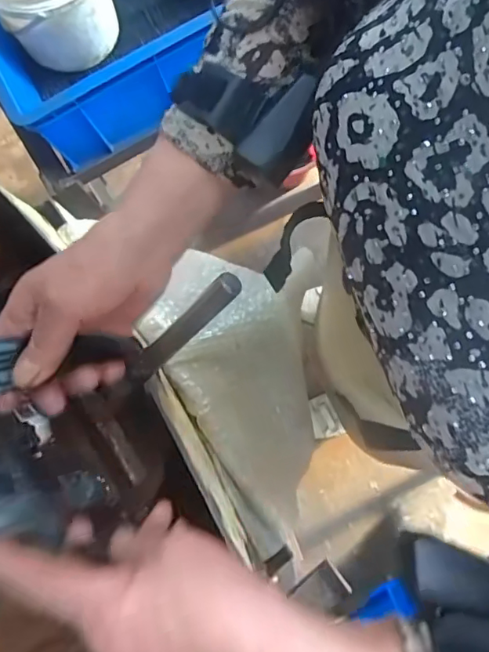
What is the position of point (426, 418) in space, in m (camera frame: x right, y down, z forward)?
(0.075, 0.036, 0.216)

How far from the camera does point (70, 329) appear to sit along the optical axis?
0.31m

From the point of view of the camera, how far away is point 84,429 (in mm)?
458

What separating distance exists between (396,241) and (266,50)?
0.537 ft

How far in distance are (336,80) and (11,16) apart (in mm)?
541

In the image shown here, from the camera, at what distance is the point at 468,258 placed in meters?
0.19

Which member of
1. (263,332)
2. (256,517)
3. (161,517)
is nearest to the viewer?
(161,517)

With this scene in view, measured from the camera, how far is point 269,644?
0.26m

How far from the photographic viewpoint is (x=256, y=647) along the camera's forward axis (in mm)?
261

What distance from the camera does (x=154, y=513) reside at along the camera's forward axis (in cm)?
34.8

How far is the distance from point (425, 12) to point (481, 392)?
5.88 inches

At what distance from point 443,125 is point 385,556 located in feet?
4.03

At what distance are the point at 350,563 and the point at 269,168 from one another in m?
1.14

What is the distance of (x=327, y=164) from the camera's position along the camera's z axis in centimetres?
23.7

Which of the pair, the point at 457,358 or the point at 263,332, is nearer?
the point at 457,358

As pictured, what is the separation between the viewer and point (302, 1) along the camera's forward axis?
0.28 meters

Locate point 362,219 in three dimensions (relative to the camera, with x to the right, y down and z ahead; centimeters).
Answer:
(5.2, -4.8, 22.1)

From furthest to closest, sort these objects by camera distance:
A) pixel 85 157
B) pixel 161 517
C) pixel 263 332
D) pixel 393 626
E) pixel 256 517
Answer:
1. pixel 85 157
2. pixel 263 332
3. pixel 256 517
4. pixel 161 517
5. pixel 393 626

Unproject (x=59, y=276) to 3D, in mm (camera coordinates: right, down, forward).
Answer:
(-104, -30, 294)

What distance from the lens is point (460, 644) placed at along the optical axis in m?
0.26

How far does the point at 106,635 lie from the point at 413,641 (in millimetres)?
146

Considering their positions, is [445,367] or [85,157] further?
[85,157]

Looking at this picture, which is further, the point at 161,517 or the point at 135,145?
the point at 135,145
